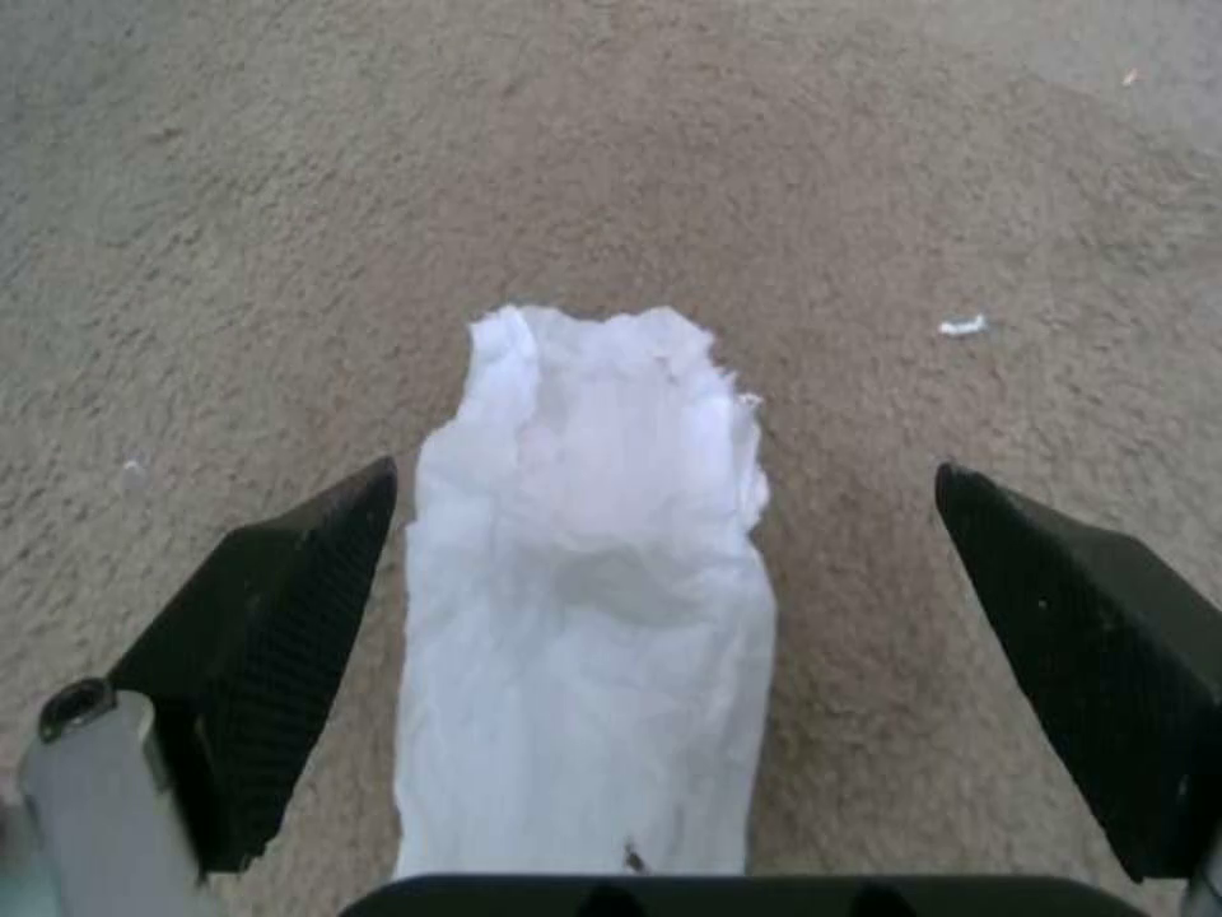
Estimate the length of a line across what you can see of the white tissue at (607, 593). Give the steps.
Real size: about 7.7 cm
Endpoints: (408, 590), (772, 596)
Size in pixels = sqrt((772 - 408)^2 + (596 - 590)^2) = 364 px
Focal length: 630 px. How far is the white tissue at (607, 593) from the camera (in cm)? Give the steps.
Depth = focal length * real size / size in pixels = 630 * 7.7 / 364 = 13.3 cm
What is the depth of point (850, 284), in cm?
18.3
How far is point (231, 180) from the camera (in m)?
0.204
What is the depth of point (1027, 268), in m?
0.184
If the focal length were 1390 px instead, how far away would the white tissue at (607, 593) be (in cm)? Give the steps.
Depth = focal length * real size / size in pixels = 1390 * 7.7 / 364 = 29.4 cm
